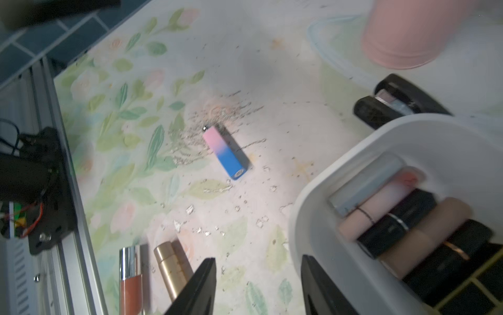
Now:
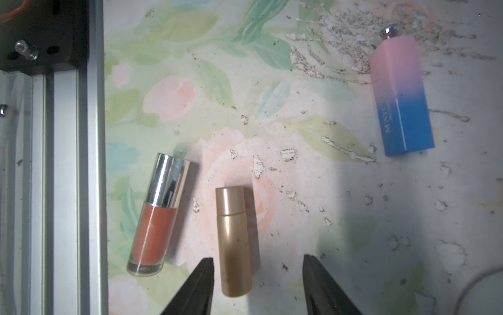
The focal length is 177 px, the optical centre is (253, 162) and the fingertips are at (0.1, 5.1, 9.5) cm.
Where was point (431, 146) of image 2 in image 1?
[246, 165]
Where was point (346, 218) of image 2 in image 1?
[231, 225]
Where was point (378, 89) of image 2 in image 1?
[215, 153]
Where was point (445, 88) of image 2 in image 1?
[248, 132]
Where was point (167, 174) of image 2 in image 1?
[127, 258]
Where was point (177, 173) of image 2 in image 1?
[133, 254]
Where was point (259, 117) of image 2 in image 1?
[169, 199]
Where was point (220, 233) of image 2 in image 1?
[162, 274]
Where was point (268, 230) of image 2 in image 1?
[194, 258]
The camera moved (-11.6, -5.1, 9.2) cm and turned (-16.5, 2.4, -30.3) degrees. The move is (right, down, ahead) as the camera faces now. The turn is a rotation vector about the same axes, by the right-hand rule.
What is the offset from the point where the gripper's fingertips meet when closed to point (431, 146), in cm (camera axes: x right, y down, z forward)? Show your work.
Match in image 1: (246, 165)
Lens distortion: small
With the camera's turn undone = (246, 165) rotated by (16.5, -2.4, 30.3) degrees = (251, 109)
Shift in x = 251 - 431 = -180 px
Pixels from centre = 251 - 253 = -2 px
Depth = (focal length * move right - pixels from centre * move ahead) / shift = (177 * (-11.6) - (-2) * 9.2) / (-180) = (-2053.2 - (-18.4)) / (-180) = -2034.8 / (-180) = 11.3 cm
Right of the camera = (x - centre x) * depth / focal length = (431 - 253) * 11.3 / 177 = 11.4 cm
Down from the camera = (y - centre y) * depth / focal length = (146 - 162) * 11.3 / 177 = -1.0 cm
Offset = (right, down, depth) - fingertips = (11.4, -1.0, 11.3) - (0.1, 5.1, 9.5) = (11.3, -6.1, 1.8) cm
If I closed now, would that point be between the fingertips? no
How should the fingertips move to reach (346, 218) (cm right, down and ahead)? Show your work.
Match in image 1: (231, 225)
Lens distortion: small
With the camera's turn undone = (231, 225) rotated by (16.5, -2.4, 30.3) degrees = (210, 154)
Shift in x = 210 - 346 = -136 px
Pixels from centre = 210 - 253 = -43 px
Depth = (focal length * move right - pixels from centre * move ahead) / shift = (177 * (-11.6) - (-43) * 9.2) / (-136) = (-2053.2 - (-395.6)) / (-136) = -1657.6 / (-136) = 12.2 cm
Right of the camera ≈ 6.5 cm
Down from the camera ≈ 3.6 cm
Offset = (right, down, depth) - fingertips = (6.5, 3.6, 12.2) - (0.1, 5.1, 9.5) = (6.4, -1.5, 2.7) cm
If I closed now, would that point be between the fingertips? no
